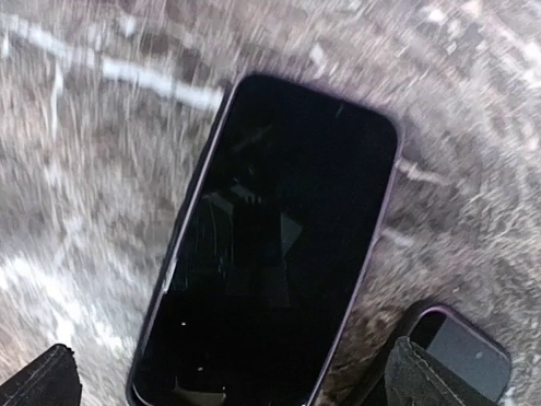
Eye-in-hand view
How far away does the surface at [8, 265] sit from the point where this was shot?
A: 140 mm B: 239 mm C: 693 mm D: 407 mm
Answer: A
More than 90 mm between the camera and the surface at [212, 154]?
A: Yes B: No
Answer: A
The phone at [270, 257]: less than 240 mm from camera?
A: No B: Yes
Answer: B
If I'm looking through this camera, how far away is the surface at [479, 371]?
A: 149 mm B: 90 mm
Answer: A
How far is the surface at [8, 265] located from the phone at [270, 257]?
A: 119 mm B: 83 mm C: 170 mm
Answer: A
